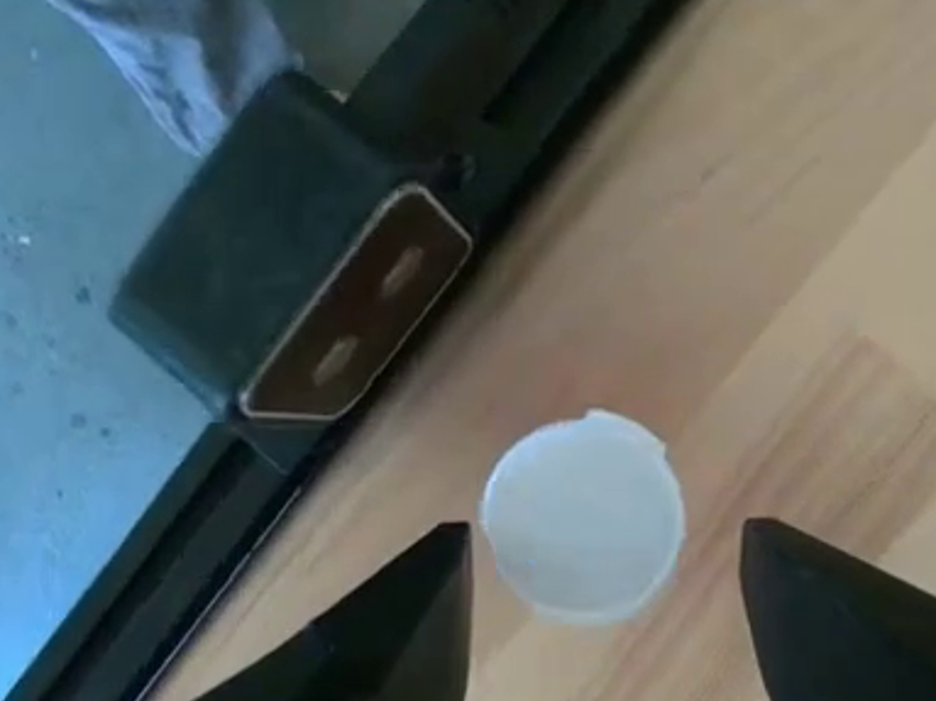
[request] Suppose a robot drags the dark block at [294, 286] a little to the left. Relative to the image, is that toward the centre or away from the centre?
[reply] Away from the centre
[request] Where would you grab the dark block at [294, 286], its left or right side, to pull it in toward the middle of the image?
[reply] Right
